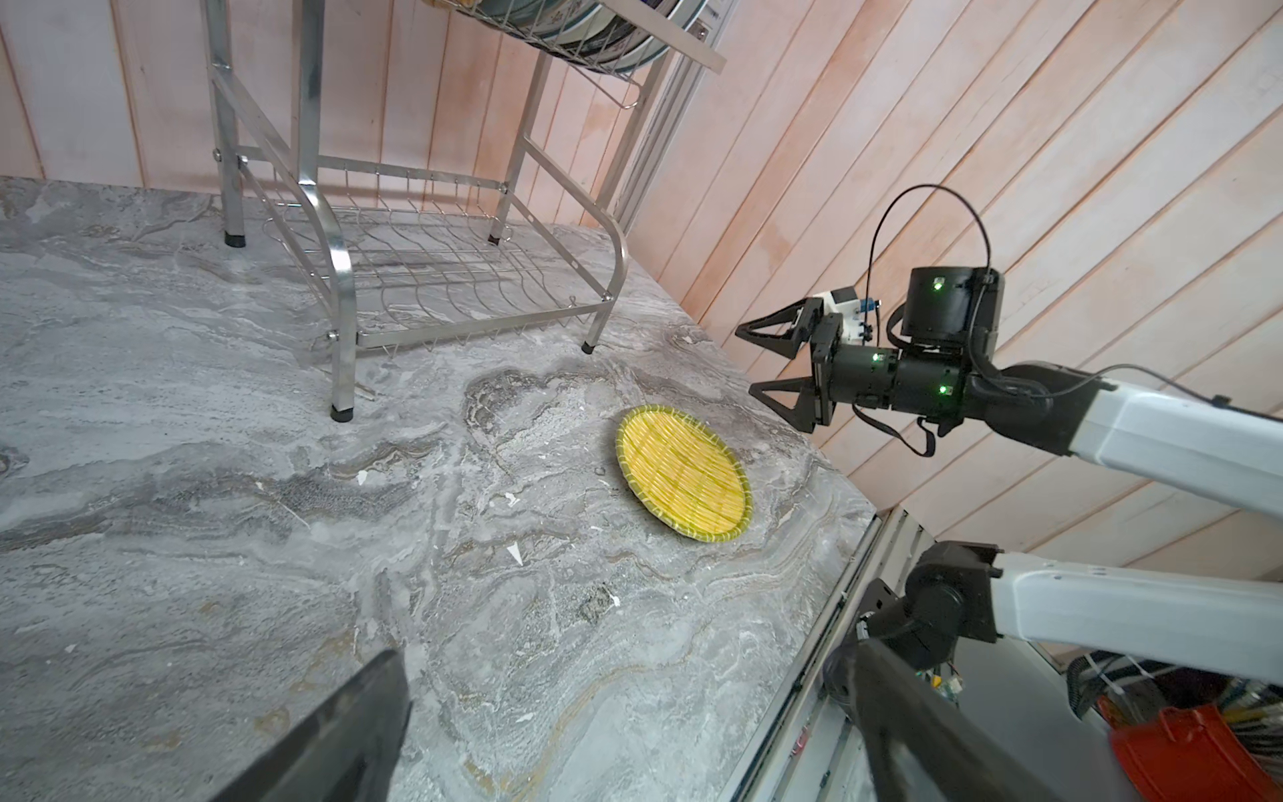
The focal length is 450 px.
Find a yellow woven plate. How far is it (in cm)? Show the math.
Pixel: (683, 472)
Endpoints: (625, 415), (742, 532)
Apparent size = √((742 − 625)² + (532 − 415)²) = 165 px
Real size ≈ 17.8 cm
Depth = focal length × real size ÷ apparent size = 450 × 17.8 ÷ 165 = 48.5 cm
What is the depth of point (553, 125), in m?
0.72
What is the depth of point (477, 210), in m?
0.70
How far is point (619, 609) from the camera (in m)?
0.38
